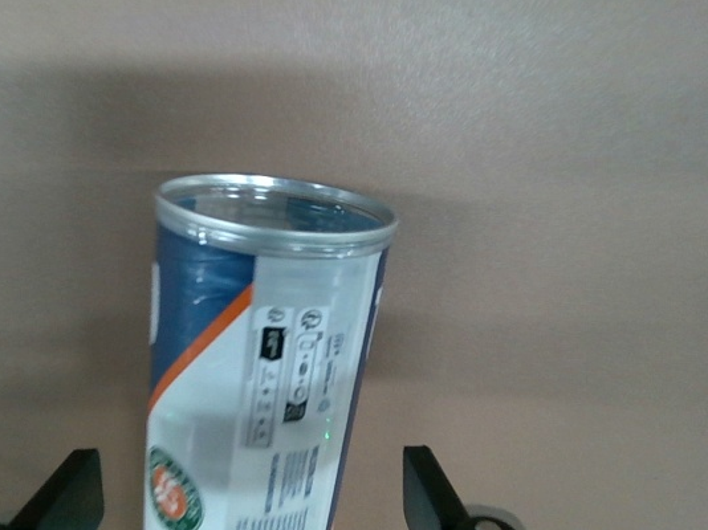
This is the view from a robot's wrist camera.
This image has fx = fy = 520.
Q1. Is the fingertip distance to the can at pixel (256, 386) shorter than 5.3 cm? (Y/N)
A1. Y.

